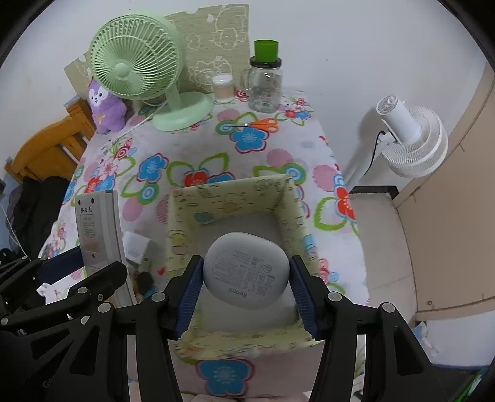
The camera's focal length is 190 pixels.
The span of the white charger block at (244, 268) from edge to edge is 5.1 cm.
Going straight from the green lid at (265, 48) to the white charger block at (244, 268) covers 41.3 cm.
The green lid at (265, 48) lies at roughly 28.3 cm from the camera.
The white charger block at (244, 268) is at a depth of 10.5 cm.
